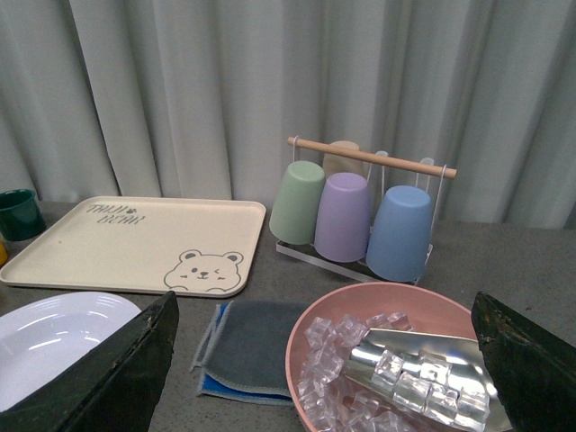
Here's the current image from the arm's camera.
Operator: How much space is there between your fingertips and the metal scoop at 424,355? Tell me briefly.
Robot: Distance from the claw tips to the metal scoop at 424,355 is estimated at 26.3cm.
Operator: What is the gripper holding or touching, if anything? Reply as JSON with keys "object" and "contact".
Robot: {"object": "metal scoop", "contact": "appears to be touching or holding it with the right finger, though the grip is not fully visible"}
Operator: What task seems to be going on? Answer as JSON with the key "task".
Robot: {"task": "scooping clear ice-like cubes from a pink bowl"}
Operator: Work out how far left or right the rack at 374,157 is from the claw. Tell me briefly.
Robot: The lateral offset of the rack at 374,157 from the gripper fingertips is 11.4cm right.
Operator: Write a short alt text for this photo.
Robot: A tabletop with a pink bowl of clear ice-like cubes and a metal scoop, near a bear-print board, a white plate and pastel cups on a rack.
